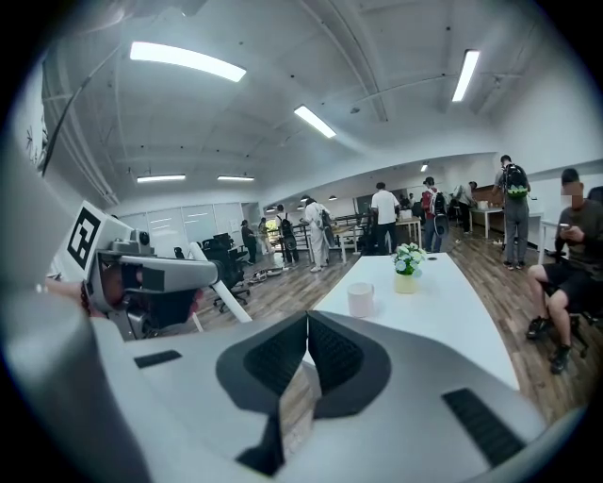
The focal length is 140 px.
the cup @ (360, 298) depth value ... 0.4 m
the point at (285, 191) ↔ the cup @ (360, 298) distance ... 5.3 m
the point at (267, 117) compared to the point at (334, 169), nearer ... the point at (267, 117)
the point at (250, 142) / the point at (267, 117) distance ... 1.1 m
